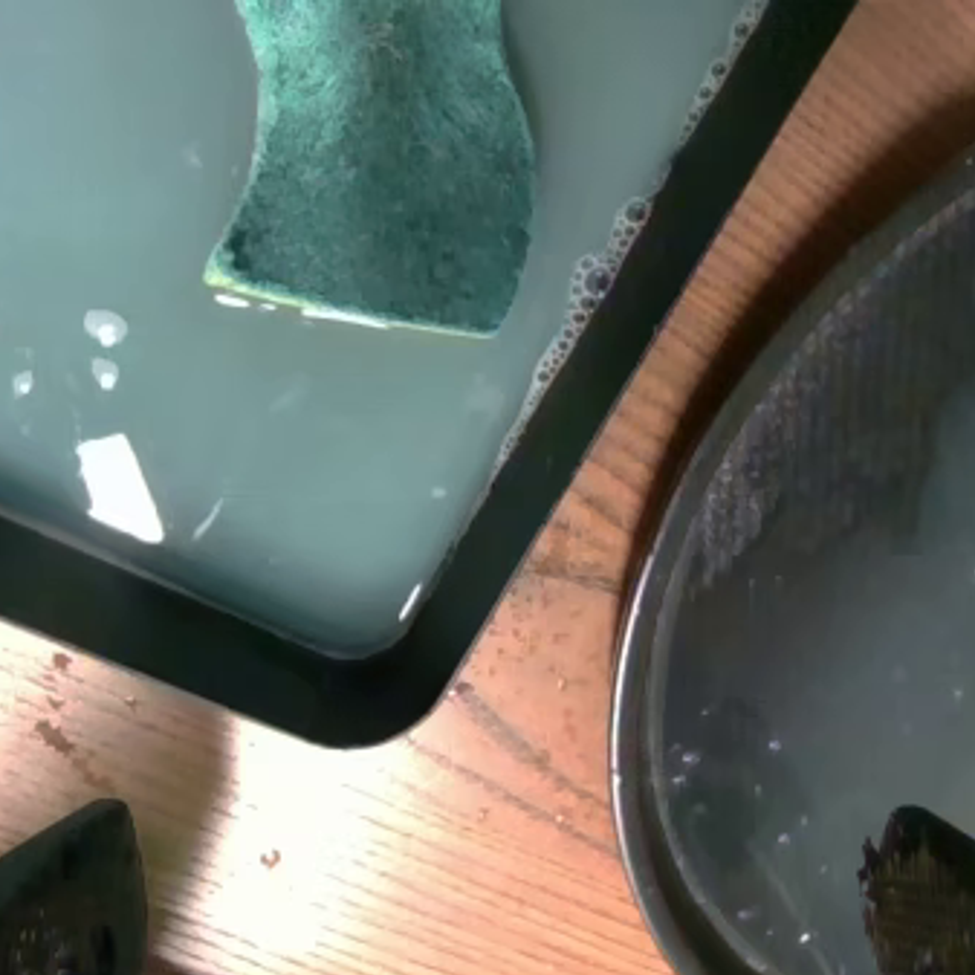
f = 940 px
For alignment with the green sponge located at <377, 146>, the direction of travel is left.
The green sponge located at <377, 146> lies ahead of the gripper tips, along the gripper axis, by 5.0 inches.
